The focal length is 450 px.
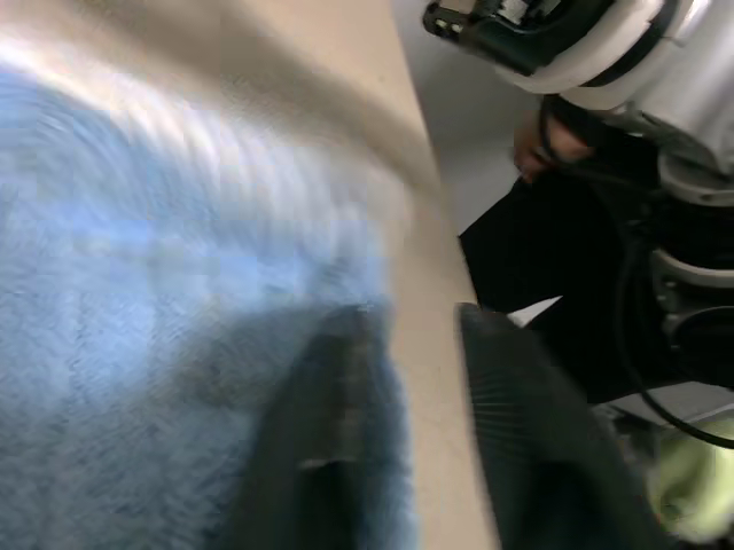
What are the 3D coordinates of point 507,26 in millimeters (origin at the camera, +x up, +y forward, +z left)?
(78, 139, -44)

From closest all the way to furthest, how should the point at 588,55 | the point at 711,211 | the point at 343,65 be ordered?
the point at 588,55 → the point at 711,211 → the point at 343,65

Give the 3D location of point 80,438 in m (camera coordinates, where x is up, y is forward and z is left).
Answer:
(-0.025, 0.069, 0.044)

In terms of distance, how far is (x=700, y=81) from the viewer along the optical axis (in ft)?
0.538

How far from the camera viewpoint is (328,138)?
24.1cm

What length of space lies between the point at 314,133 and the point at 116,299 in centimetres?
16.9

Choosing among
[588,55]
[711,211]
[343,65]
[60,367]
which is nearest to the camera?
[60,367]

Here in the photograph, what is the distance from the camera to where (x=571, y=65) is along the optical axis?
0.148m

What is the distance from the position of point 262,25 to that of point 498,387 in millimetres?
269

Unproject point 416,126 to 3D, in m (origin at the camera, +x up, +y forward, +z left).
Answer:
(0.117, 0.350, -0.039)

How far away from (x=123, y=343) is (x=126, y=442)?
0.018m

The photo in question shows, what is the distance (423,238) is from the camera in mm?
248

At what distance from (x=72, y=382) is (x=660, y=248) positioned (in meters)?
0.290

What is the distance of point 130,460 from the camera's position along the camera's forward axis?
71mm

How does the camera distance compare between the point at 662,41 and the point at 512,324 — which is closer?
the point at 512,324

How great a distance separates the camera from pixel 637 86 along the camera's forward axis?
0.548 ft

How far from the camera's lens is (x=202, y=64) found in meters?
0.200

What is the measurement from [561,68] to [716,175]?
0.107 meters

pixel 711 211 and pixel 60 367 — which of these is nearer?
pixel 60 367

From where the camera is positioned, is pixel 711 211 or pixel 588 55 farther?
pixel 711 211

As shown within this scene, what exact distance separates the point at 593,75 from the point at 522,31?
0.116 ft

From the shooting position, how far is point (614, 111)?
0.601 ft

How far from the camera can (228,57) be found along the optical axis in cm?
22.1
